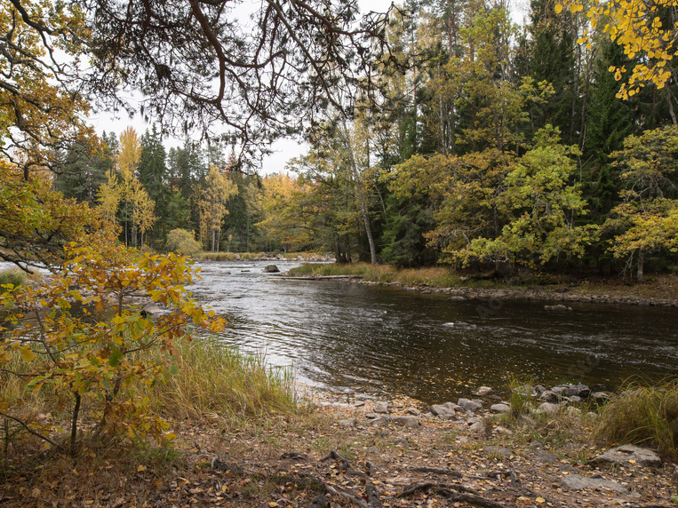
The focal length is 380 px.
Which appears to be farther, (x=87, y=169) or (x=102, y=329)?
(x=87, y=169)

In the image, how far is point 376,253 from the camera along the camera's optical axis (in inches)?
1139

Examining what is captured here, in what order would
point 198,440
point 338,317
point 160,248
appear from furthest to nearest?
point 160,248 → point 338,317 → point 198,440

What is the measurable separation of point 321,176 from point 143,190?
80.1 feet

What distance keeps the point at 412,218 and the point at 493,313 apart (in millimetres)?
11901

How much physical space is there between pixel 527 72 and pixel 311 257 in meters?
30.8

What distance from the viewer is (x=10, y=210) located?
434cm

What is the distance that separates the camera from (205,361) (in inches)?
214

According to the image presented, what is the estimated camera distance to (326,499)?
2376 millimetres

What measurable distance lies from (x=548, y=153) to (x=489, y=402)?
13690 mm

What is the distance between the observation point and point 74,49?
5093mm

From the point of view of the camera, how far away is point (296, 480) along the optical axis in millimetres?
2583

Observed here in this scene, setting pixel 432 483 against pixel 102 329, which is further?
pixel 432 483

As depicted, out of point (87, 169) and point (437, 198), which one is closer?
point (437, 198)

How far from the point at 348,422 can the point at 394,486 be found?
1.90 metres

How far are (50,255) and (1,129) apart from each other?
162 centimetres

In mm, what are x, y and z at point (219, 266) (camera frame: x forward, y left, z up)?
(35887, 11555, -1250)

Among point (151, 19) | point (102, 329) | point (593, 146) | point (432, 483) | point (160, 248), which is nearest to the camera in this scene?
point (102, 329)

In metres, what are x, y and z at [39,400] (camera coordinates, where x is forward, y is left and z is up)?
(3.64, 3.02, -1.48)

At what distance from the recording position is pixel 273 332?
10.8 metres

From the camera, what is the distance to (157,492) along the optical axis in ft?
7.55

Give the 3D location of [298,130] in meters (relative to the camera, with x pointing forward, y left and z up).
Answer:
(4.58, 0.50, 1.47)

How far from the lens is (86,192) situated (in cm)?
3964
